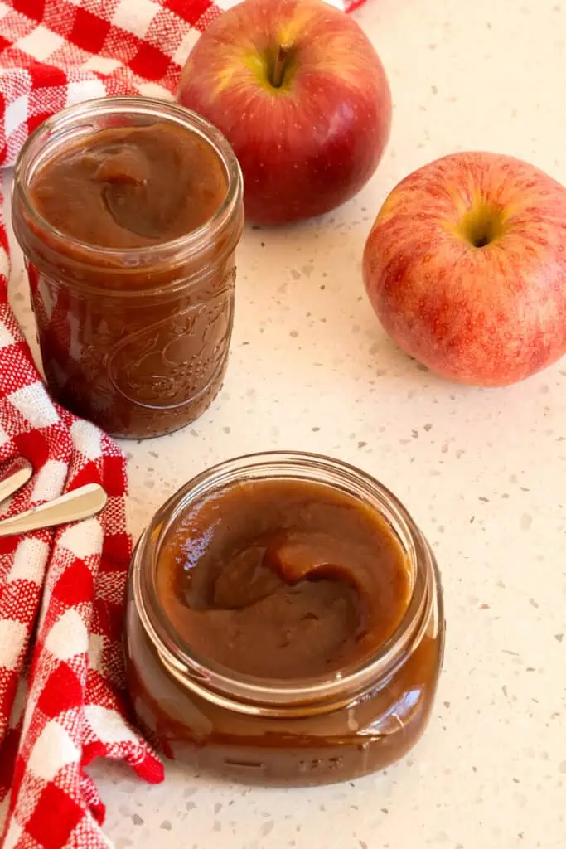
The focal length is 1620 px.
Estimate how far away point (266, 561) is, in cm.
47.2
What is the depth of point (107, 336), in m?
0.52
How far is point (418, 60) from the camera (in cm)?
70.6
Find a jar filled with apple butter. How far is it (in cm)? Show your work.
Position in the image: (132, 259)
Edge pixels: (121, 97), (142, 435)
Span in pixels = √((142 - 121)² + (435 - 97)²) = 339 px
Actual span ≈ 10.9 cm
Distance = focal length × actual span / span in pixels = 1620 × 10.9 / 339 = 52.1 cm
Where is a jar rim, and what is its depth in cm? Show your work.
Position in the image: (279, 687)
Edge pixels: (139, 611), (434, 563)
Span in pixels = √((434 - 139)² + (611 - 563)²) = 299 px
Actual span ≈ 8.6 cm
Distance = focal length × actual span / span in pixels = 1620 × 8.6 / 299 = 46.6 cm
